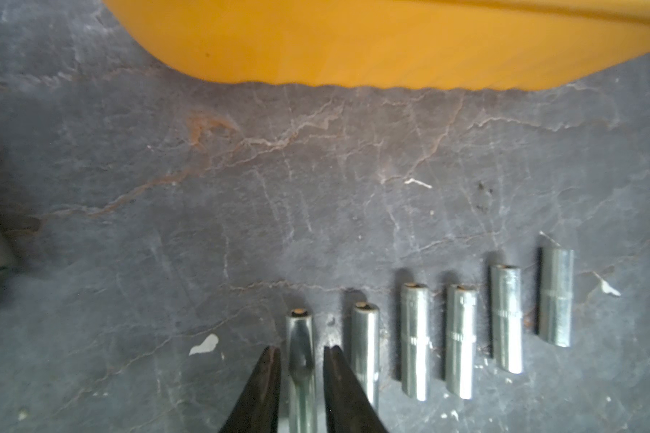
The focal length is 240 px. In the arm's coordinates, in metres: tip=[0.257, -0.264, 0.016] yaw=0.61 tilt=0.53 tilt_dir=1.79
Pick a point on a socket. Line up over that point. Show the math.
Socket: pixel (300, 349)
Going straight down, the gripper lands at: (300, 353)
Offset right in the picture ≈ 0.001 m
Offset up in the picture ≈ 0.001 m
Picture right, in the arm's axes = (cos(yaw), sin(yaw)) = (cos(0.61), sin(0.61)) = (0.820, 0.573)
Picture up, in the arm's axes = (-sin(yaw), cos(yaw)) = (-0.573, 0.820)
Move = offset right * picture right + offset up * picture up = 0.001 * (0.820, 0.573) + 0.001 * (-0.573, 0.820) = (0.000, 0.001) m
Goal = tip + move = (0.257, -0.264) + (0.000, 0.001) = (0.257, -0.263) m
Distance to move = sqrt(0.000^2 + 0.001^2) = 0.001 m
Already lined up (within 0.02 m)? 0.001 < 0.02, so yes
